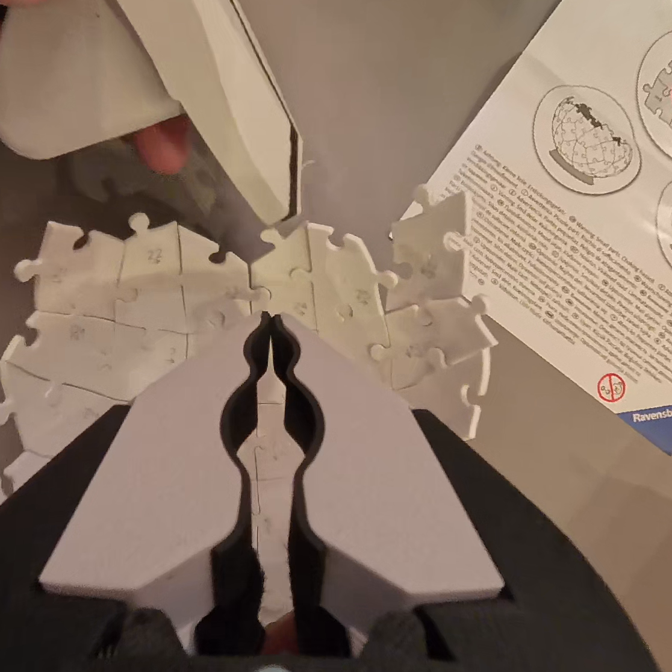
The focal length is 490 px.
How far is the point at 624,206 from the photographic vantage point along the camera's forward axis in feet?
0.74

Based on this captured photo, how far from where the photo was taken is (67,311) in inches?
5.18

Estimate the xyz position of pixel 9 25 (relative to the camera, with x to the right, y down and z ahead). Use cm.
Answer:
(-6.9, -6.5, 9.8)

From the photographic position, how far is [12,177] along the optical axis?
0.547ft

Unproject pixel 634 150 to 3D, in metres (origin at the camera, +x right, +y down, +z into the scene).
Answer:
(0.124, -0.077, 0.233)

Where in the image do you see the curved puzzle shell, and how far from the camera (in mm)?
(170, 319), 145 mm

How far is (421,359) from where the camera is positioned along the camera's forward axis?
0.15 m

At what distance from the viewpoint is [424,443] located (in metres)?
0.09

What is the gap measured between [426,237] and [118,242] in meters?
0.09

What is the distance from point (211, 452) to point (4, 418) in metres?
0.08

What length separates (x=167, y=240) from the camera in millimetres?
144

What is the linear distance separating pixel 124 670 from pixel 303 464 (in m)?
0.04

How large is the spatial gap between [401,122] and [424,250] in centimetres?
9.0

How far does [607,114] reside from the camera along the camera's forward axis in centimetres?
23.4

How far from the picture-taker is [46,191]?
169 mm
